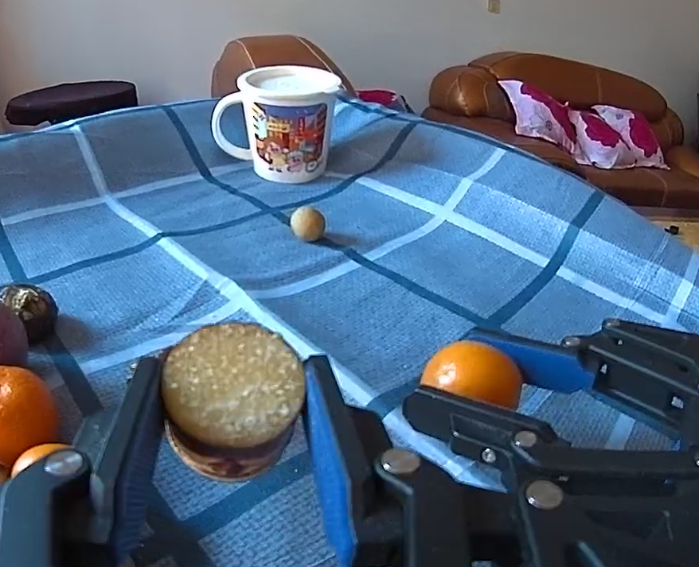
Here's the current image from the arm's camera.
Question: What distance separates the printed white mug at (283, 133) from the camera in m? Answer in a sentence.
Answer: By my estimate, the printed white mug at (283, 133) is 0.426 m from the camera.

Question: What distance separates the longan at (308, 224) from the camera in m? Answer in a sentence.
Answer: By my estimate, the longan at (308, 224) is 0.352 m from the camera.

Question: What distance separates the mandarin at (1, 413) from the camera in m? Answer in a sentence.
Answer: By my estimate, the mandarin at (1, 413) is 0.140 m from the camera.

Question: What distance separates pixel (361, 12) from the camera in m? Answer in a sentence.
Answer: By my estimate, pixel (361, 12) is 2.311 m from the camera.

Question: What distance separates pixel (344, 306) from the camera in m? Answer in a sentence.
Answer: By my estimate, pixel (344, 306) is 0.292 m from the camera.

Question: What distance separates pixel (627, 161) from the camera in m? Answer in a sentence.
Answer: By my estimate, pixel (627, 161) is 2.321 m from the camera.

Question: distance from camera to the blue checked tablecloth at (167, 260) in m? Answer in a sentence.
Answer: In this image, the depth of the blue checked tablecloth at (167, 260) is roughly 0.306 m.

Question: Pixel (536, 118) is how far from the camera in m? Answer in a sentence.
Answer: The camera depth at pixel (536, 118) is 2.149 m.

